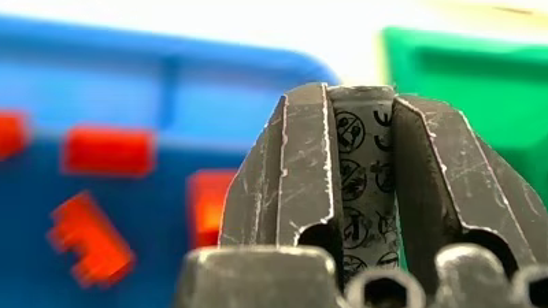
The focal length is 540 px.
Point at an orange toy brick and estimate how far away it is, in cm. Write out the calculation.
Pixel: (82, 229)
Edges: (60, 205), (116, 281)
Apparent size = sqrt((116 - 60)^2 + (281 - 205)^2) = 94 px
Physical size: about 3.9 cm
Distance = focal length * physical size / apparent size = 540 * 3.9 / 94 = 22.4 cm
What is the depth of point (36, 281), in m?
0.202
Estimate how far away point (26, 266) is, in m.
0.203
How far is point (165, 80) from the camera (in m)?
0.272
